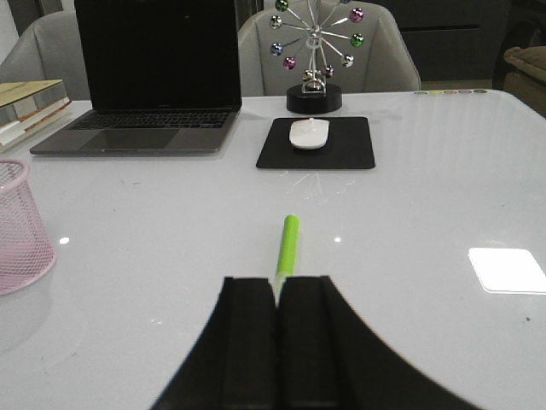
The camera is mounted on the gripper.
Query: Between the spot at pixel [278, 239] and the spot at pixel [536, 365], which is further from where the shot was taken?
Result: The spot at pixel [278, 239] is farther.
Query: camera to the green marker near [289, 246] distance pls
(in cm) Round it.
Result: Depth: 40cm.
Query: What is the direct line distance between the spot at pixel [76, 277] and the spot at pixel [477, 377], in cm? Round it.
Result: Around 34cm, point to point.
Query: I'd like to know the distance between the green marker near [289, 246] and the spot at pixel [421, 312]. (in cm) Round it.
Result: They're about 13cm apart.
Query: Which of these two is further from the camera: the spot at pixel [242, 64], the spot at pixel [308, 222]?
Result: The spot at pixel [242, 64] is deeper.
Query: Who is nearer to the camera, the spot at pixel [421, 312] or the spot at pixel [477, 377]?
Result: That's the spot at pixel [477, 377].
